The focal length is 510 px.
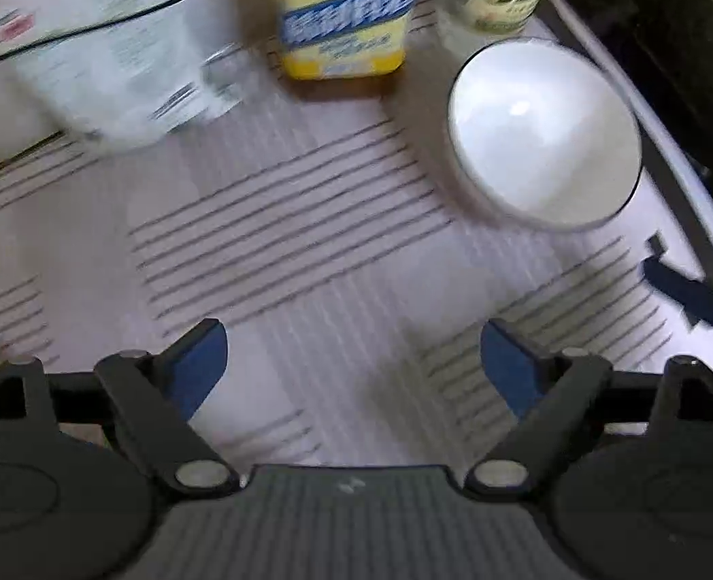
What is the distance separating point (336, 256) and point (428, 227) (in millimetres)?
57

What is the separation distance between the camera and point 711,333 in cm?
29.2

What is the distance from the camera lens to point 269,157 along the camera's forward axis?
30.6cm

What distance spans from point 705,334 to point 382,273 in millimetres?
229

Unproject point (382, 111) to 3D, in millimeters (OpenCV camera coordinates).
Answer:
(17, -114, 314)

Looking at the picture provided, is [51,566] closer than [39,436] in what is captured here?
Yes

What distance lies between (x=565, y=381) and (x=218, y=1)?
0.963 ft

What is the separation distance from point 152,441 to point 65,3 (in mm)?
237

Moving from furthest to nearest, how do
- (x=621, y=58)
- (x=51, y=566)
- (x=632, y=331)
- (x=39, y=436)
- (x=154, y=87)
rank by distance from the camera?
1. (x=621, y=58)
2. (x=632, y=331)
3. (x=154, y=87)
4. (x=39, y=436)
5. (x=51, y=566)

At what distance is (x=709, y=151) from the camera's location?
0.34 m

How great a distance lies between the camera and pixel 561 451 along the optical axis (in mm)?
69

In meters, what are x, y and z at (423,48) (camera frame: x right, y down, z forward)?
(0.047, -0.166, 0.324)

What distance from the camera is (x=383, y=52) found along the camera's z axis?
0.27 m

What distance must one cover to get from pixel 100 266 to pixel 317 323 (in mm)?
140

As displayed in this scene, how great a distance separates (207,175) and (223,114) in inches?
1.75

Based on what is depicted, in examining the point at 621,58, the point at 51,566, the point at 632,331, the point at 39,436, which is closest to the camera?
the point at 51,566

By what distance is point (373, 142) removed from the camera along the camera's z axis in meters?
0.31

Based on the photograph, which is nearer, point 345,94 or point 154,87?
point 154,87

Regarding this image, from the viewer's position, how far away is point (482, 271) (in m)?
0.29

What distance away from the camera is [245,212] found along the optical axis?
11.74 inches

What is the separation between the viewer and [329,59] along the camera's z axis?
0.27 metres

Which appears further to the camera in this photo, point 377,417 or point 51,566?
point 377,417

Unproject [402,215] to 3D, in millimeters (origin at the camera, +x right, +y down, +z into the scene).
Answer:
(27, -44, 301)
